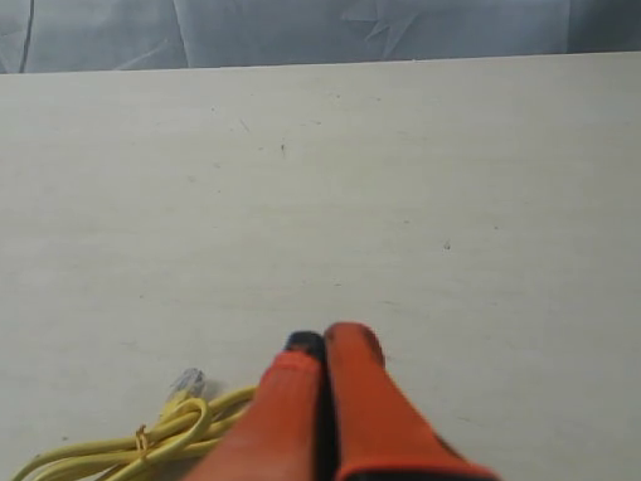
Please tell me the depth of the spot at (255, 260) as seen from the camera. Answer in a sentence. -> Along the camera's viewing axis, the spot at (255, 260) is 42.3 cm out.
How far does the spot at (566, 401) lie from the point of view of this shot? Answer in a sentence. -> The distance from the camera to the spot at (566, 401) is 32.4 cm.
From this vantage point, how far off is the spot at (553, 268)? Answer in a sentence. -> From the lens, the spot at (553, 268) is about 40.2 cm away.
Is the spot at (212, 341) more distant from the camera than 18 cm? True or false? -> true
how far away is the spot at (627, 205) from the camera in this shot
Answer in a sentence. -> From where the picture was taken, the spot at (627, 205) is about 44.9 cm away.
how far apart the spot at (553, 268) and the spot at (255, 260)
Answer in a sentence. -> In the real scene, the spot at (553, 268) and the spot at (255, 260) are separated by 19.5 cm, point to point.
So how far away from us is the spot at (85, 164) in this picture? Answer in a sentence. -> Measured from the camera, the spot at (85, 164) is 53.1 cm away.
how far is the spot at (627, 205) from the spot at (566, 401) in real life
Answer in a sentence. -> Between the spot at (566, 401) and the spot at (627, 205), the distance is 19.0 cm.
